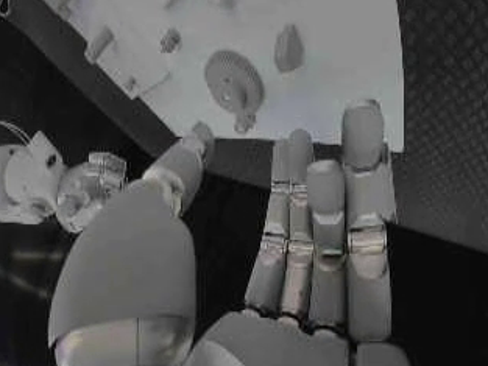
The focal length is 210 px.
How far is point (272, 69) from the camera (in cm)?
16.0
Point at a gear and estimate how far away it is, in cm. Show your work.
Position in the image: (231, 78)
Edges: (212, 54), (256, 112)
Apparent span = √((256 − 212)² + (112 − 54)²) = 73 px
Real span ≈ 6.0 cm
Distance = focal length × real span / apparent span = 210 × 6.0 / 73 = 17.3 cm
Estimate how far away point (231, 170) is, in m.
0.39
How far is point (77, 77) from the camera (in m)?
0.42
